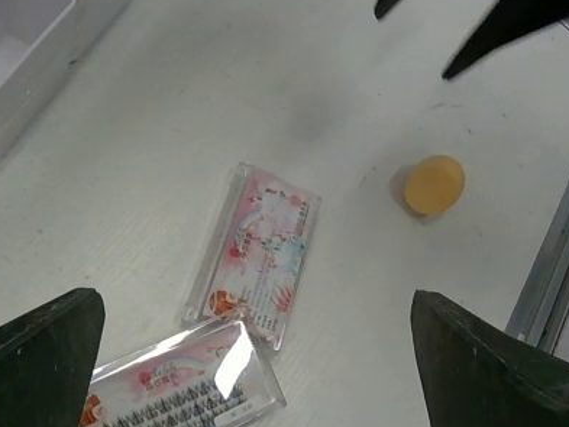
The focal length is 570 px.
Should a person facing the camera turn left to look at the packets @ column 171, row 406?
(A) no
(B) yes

A

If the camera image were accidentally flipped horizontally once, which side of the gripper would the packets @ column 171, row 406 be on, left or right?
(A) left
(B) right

B

